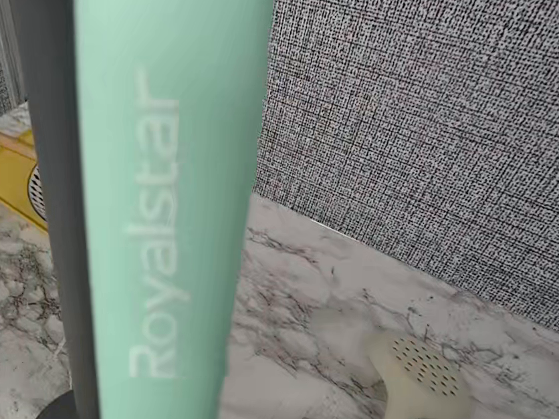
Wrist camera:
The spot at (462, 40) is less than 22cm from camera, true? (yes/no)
no
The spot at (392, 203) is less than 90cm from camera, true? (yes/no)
yes
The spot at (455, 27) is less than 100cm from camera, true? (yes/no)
yes
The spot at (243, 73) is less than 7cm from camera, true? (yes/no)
yes
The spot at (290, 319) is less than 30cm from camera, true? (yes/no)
no
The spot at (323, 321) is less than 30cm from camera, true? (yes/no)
no
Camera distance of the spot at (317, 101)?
The camera is 59.3cm from the spot at (317, 101).
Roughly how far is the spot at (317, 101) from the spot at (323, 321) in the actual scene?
~24.9cm
